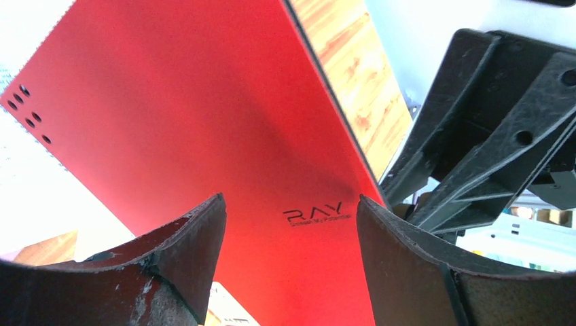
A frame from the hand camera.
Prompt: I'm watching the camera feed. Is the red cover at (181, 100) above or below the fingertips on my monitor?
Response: above

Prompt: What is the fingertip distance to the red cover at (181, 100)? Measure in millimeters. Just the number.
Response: 76

